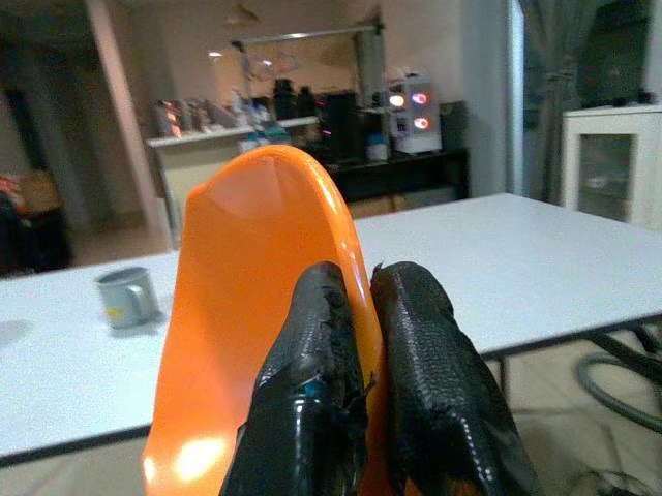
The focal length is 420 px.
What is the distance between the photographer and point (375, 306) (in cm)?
8.4

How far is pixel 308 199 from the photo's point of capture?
12.7 cm

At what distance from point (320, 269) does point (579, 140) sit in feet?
4.844

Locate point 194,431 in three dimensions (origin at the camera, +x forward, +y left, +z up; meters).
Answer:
(0.198, 0.062, -0.087)

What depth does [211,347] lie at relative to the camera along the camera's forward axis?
0.204 m

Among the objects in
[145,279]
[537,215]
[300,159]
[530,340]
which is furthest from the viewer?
[537,215]

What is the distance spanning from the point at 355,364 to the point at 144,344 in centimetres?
59.7

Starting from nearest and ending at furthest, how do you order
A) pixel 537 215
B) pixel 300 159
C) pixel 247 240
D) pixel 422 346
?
1. pixel 422 346
2. pixel 300 159
3. pixel 247 240
4. pixel 537 215

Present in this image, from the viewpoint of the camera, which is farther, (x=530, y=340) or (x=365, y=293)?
(x=530, y=340)

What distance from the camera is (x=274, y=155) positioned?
5.20 inches

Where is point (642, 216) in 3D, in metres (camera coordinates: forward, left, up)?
(1.150, -0.858, 0.079)

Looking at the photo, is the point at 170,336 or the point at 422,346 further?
the point at 170,336

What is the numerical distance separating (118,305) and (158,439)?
1.576ft

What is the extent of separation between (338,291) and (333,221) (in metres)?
0.021

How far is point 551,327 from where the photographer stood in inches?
19.23

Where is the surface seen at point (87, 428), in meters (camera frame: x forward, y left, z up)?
(0.433, 0.246, -0.187)

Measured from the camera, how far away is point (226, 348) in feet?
0.660

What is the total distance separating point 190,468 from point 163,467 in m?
0.013

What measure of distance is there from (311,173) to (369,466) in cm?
6.7

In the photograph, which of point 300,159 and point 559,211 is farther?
point 559,211

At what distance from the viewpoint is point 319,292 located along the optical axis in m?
0.077

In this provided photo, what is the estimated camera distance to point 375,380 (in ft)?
0.233

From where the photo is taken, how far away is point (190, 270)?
19.9 cm
